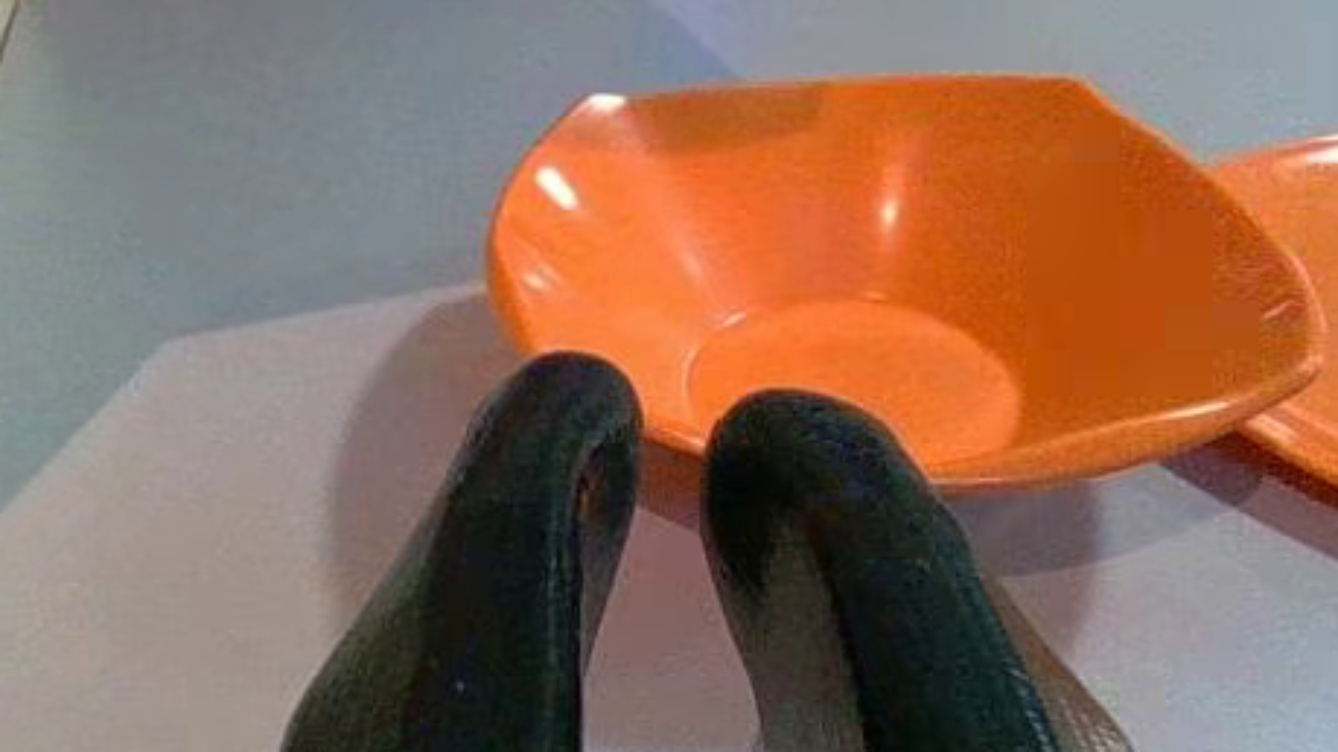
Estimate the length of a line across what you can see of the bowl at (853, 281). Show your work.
Actual size ≈ 18.5 cm
Edges: (491, 281), (1304, 281)
Size in the image = 1304 − 491 = 813 px
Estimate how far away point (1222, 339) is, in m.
0.269
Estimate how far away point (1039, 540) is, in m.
0.275
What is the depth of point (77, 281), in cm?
41.1
